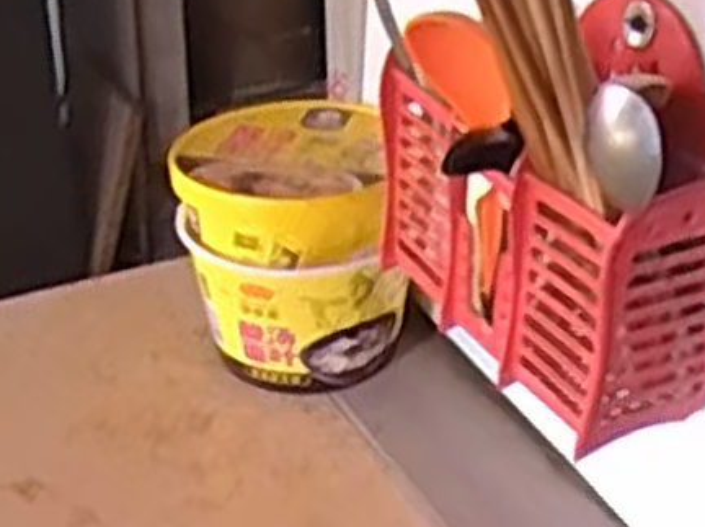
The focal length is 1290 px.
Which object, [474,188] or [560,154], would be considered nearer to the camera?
[560,154]

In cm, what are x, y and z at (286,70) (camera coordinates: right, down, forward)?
(-9.1, -26.7, 180.1)

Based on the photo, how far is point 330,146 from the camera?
0.718 metres

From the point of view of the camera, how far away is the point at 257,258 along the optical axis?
67.4 centimetres

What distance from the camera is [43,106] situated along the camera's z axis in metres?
1.903

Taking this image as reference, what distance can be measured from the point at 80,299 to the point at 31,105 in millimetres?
1142

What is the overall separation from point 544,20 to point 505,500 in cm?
29.9

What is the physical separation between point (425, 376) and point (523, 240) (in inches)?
9.02

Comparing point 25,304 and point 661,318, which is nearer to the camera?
point 661,318

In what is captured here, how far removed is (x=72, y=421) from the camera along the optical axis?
0.702 m

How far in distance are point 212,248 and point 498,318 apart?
187 millimetres

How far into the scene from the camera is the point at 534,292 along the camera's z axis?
54.4 centimetres

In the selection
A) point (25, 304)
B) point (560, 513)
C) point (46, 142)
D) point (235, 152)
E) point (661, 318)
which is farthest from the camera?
point (46, 142)

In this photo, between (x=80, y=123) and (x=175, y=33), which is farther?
(x=80, y=123)

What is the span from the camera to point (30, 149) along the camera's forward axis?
1.902m

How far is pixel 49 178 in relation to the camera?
6.345ft

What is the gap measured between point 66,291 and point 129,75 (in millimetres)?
886

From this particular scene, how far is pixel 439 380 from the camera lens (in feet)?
2.428

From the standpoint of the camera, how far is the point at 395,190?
62.1cm

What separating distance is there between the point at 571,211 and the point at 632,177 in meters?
0.060

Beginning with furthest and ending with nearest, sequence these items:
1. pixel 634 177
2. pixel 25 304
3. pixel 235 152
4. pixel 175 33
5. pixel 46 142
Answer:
pixel 46 142 → pixel 175 33 → pixel 25 304 → pixel 235 152 → pixel 634 177

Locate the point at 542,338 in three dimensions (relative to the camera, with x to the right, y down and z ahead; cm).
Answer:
(8.2, 3.2, 55.2)

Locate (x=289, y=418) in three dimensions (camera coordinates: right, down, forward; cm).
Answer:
(-3.5, 8.6, 70.8)
